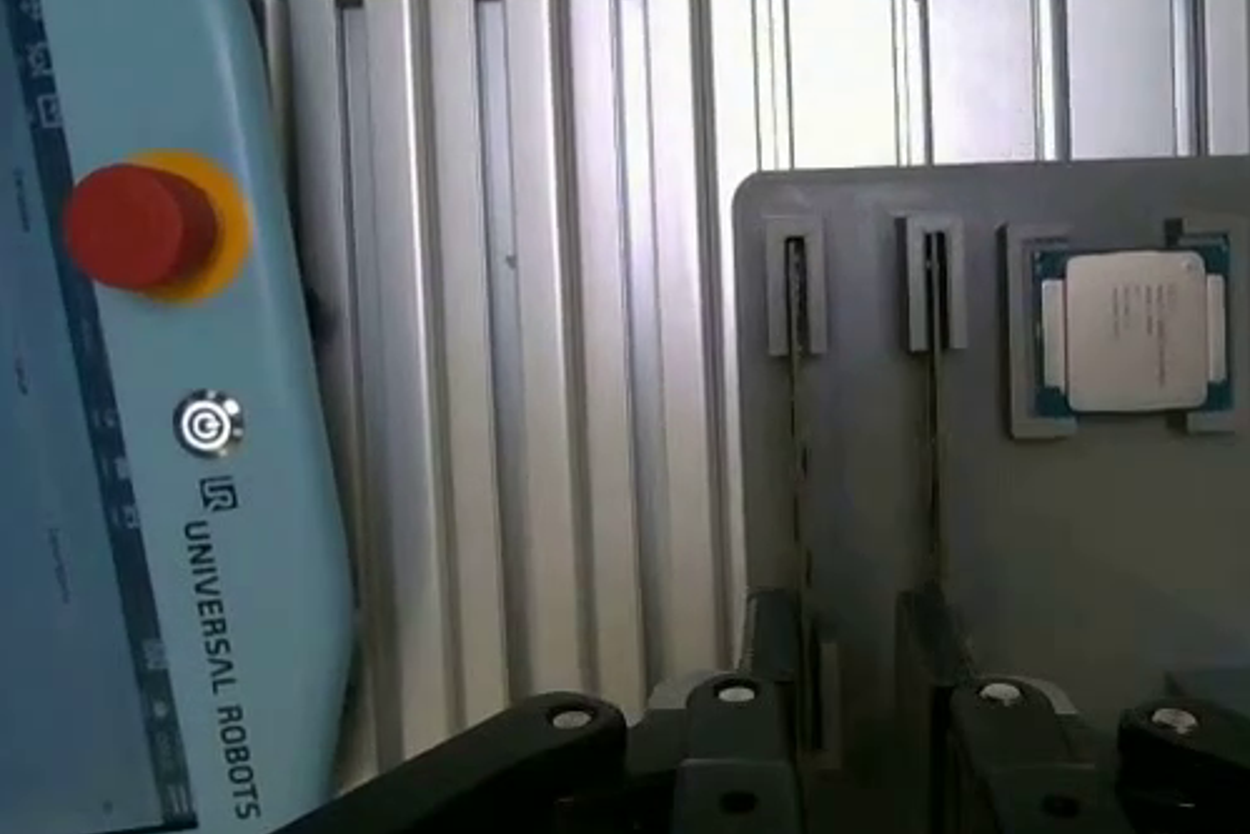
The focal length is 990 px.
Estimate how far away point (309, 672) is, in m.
0.252
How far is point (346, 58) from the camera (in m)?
0.288
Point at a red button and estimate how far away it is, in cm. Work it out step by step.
Location: (136, 221)
Edge pixels: (140, 166), (140, 289)
Size in the image = 289 − 166 = 123 px
Real size ≈ 2.8 cm
Distance from the camera = focal length × real size ÷ size in the image = 990 × 2.8 ÷ 123 = 22.5 cm
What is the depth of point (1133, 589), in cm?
27.7
